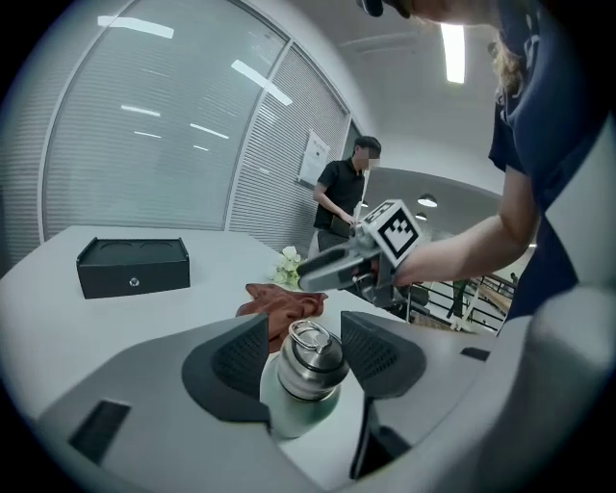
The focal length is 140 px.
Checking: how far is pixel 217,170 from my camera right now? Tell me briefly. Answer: Depth: 71.6 cm.
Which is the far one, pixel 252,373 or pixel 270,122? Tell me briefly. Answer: Pixel 270,122.
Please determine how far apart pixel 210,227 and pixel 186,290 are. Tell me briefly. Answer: Approximately 65.3 cm.
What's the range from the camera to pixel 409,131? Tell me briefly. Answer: I'd estimate 191.0 cm.
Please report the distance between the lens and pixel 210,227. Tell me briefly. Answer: I'd estimate 79.5 cm.
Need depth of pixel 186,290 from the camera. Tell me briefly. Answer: Maybe 26.3 cm.
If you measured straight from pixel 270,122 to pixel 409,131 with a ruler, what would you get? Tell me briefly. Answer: Straight line: 266.6 cm.
